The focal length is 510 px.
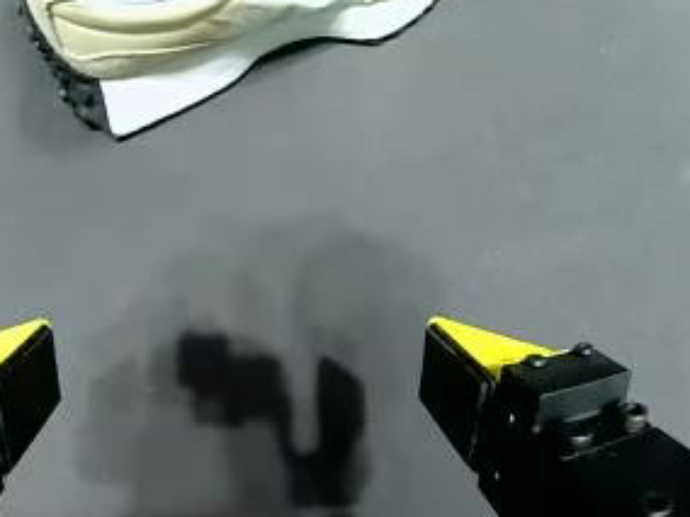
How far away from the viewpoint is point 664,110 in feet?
0.972

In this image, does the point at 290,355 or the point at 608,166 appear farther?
the point at 608,166

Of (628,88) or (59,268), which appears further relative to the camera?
(628,88)

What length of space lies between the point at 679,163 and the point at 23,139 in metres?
0.409

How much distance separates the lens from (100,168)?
0.801ft

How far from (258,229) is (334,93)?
3.34 inches

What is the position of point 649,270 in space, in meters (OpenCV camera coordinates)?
(0.185, 0.018, 0.274)

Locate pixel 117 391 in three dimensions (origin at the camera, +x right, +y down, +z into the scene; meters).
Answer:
(-0.105, 0.069, 0.228)

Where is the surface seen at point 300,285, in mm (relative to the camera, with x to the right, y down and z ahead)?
(-21, 13, 249)

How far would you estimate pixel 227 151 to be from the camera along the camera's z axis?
0.255m

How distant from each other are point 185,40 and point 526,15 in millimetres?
218

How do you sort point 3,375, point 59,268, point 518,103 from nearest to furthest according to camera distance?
1. point 3,375
2. point 59,268
3. point 518,103

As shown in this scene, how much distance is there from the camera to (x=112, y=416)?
0.739 ft

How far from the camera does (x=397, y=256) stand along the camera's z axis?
0.257 m

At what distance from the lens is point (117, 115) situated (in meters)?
0.239

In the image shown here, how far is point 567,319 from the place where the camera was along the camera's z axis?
0.861ft

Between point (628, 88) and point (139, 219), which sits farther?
point (628, 88)

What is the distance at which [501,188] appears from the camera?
0.270 metres

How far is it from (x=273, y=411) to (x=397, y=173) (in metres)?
0.133

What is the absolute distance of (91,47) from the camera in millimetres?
192

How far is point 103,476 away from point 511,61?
1.048ft

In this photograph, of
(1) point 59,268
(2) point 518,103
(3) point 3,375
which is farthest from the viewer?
(2) point 518,103

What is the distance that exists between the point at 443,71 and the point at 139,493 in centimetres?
27.6
